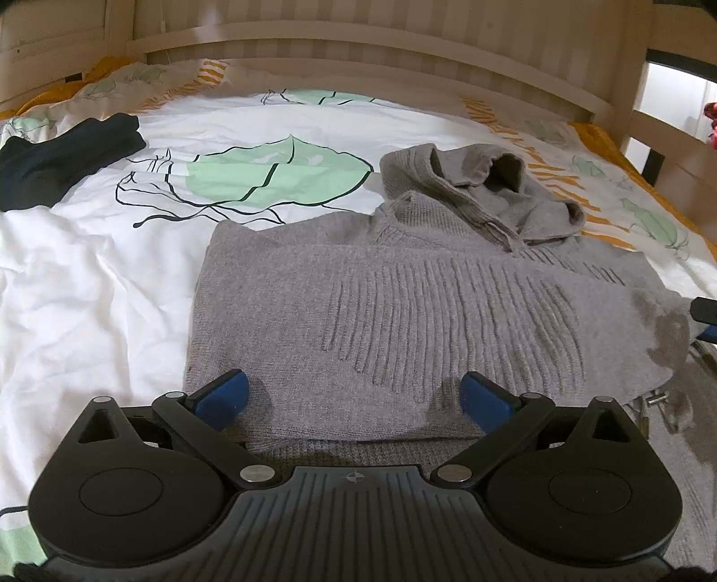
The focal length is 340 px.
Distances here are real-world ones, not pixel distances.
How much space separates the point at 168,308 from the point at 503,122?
912 millimetres

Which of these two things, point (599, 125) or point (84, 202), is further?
point (599, 125)

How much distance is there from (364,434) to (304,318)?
2.43 inches

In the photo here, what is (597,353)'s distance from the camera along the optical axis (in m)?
0.14

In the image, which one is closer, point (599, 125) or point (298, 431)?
point (298, 431)

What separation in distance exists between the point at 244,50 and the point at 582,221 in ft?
3.65

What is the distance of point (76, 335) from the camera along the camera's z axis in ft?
0.46

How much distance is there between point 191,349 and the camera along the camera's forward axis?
0.14 meters

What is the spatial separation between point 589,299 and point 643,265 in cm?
20.6

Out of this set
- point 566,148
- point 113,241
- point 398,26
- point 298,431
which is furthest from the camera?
point 398,26

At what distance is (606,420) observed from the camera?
0.235 feet

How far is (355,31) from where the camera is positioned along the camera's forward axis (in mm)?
795

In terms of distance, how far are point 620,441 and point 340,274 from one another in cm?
14.7

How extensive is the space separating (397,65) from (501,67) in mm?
347

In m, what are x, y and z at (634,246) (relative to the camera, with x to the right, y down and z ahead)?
(0.372, -0.074, 0.328)

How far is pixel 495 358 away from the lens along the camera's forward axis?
0.14m

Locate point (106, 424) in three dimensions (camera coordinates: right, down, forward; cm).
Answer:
(-7.1, 3.5, 7.1)

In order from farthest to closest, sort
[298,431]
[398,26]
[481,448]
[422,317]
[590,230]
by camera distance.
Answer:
[398,26] → [590,230] → [422,317] → [298,431] → [481,448]

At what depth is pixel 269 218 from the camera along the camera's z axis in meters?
0.25

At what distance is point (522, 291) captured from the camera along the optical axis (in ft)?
0.55

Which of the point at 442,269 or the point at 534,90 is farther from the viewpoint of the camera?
the point at 534,90

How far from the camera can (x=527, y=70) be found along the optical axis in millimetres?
808

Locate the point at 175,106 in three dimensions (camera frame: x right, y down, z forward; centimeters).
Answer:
(-39.6, -42.8, 56.4)
